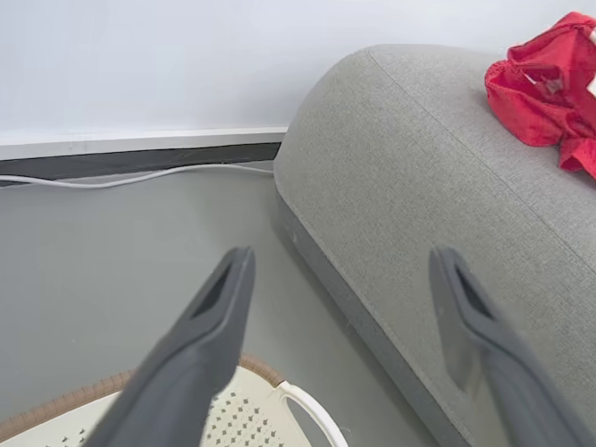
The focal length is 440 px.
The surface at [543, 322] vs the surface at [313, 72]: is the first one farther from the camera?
No.
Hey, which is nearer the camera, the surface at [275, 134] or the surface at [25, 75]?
The surface at [25, 75].
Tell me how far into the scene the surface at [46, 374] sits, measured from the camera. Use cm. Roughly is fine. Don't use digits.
Thirty-nine centimetres.
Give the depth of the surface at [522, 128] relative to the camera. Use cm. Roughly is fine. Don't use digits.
Thirty-nine centimetres.
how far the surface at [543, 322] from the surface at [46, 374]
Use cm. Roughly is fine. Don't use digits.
Forty-three centimetres.
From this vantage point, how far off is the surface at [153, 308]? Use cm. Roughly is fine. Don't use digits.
Forty-eight centimetres.
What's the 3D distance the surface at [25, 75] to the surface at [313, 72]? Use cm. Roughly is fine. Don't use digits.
Thirty-seven centimetres.
